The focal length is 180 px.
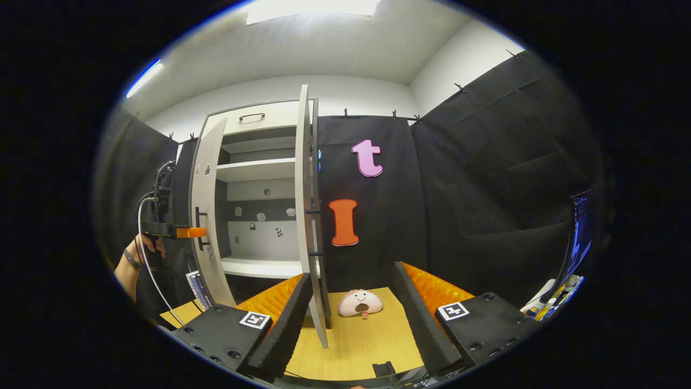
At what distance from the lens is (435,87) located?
1.267 meters

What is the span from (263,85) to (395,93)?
1.651 meters

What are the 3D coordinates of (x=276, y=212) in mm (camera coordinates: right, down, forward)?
(-324, 73, 747)

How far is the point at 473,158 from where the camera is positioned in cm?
63.6

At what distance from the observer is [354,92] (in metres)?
1.608

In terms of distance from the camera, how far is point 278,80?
155.0 centimetres

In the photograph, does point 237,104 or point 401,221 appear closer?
point 401,221

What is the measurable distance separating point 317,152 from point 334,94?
1524 mm

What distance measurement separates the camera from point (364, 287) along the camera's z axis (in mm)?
892

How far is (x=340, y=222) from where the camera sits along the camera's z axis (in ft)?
3.020

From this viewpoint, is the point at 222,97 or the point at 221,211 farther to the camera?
the point at 222,97

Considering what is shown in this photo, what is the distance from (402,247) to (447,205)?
1.182 feet

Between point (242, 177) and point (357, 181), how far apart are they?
59.1cm

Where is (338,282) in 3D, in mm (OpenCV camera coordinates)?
(-48, 552, 894)

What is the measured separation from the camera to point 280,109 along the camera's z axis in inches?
21.80

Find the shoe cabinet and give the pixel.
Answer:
(259,116)

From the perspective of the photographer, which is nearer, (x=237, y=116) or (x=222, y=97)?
(x=237, y=116)

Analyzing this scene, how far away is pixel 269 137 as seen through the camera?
60.7cm
